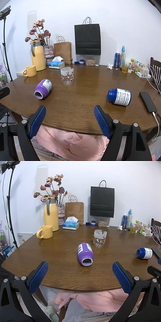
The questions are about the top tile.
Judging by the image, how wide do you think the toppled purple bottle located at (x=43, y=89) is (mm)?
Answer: Approximately 63 millimetres.
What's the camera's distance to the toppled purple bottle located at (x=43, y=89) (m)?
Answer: Depth: 0.312 metres.
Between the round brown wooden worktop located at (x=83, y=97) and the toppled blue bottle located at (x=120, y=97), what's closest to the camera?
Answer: The toppled blue bottle, by the look of it.
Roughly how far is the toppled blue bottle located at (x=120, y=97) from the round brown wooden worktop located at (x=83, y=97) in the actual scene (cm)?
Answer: Around 15.5 centimetres, point to point.
